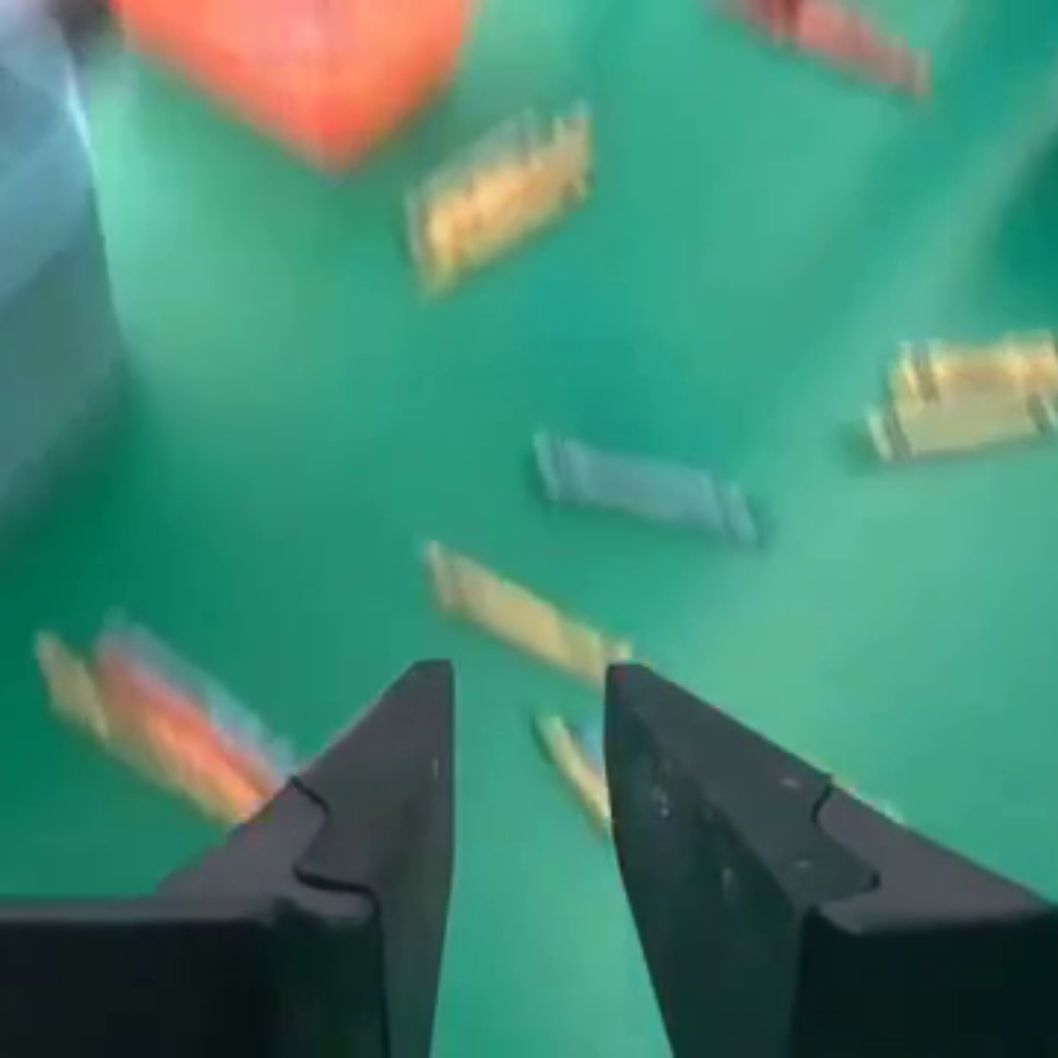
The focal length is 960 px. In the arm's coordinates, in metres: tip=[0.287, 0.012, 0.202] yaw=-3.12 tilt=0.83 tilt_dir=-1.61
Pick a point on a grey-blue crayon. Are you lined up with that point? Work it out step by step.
Grey-blue crayon: pixel (656, 489)
Going straight down, the gripper lands at: (443, 908)
Error right in the picture ≈ 0.079 m
Error up in the picture ≈ 0.145 m
Picture right, in the arm's axes = (cos(yaw), sin(yaw)) = (cos(-3.12), sin(-3.12)) = (-1.000, -0.022)
Picture up, in the arm's axes = (-sin(yaw), cos(yaw)) = (0.022, -1.000)
Move = error right × picture right + error up × picture up = 0.079 × (-1.000, -0.022) + 0.145 × (0.022, -1.000) = (-0.076, -0.147) m
New position = tip + move = (0.287, 0.012) + (-0.076, -0.147) = (0.211, -0.135) m
Distance to move = √((-0.076)² + (-0.147)²) = 0.165 m
Lined up (within 0.02 m)? 0.165 ≥ 0.02, so no
